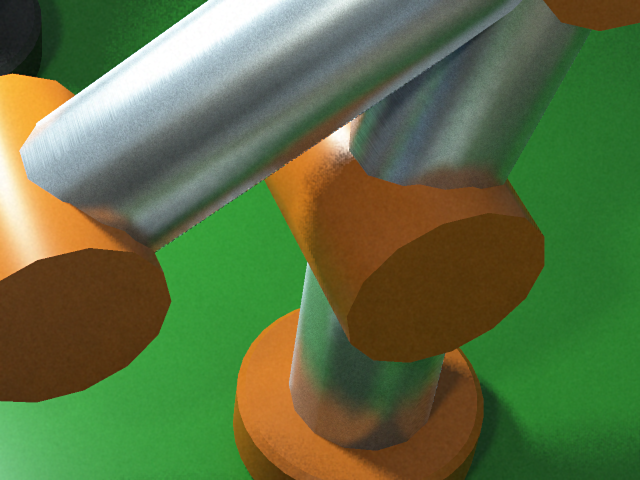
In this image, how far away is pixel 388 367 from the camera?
35.18 inches

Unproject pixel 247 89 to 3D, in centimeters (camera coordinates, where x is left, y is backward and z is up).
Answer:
(2.8, -75.1, 5.9)

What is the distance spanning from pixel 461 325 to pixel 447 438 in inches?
4.37

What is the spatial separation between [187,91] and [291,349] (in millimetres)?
252

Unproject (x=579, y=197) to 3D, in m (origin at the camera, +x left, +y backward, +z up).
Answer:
(-0.151, -1.121, 0.025)

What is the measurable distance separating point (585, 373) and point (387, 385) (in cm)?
17.1

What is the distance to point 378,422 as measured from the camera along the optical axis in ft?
3.038

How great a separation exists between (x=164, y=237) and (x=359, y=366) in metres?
0.143

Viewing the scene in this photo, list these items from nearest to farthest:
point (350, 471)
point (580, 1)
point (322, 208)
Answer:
1. point (580, 1)
2. point (322, 208)
3. point (350, 471)

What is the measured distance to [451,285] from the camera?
832 millimetres

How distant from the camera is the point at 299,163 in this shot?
2.772ft

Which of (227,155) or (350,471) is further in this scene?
(350,471)

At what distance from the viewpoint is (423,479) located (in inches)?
36.84

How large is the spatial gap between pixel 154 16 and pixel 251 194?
157mm

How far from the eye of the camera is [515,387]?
102.3 cm

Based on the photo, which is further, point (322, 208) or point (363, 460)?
point (363, 460)

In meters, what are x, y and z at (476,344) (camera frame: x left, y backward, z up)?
(-0.085, -1.040, -0.057)

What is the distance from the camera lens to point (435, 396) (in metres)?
0.969

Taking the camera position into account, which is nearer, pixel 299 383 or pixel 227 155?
pixel 227 155

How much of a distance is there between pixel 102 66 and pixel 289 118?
415 millimetres

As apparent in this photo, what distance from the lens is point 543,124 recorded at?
3.800 feet

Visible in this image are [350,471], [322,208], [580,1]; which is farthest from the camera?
[350,471]

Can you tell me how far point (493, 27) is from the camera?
2.479ft
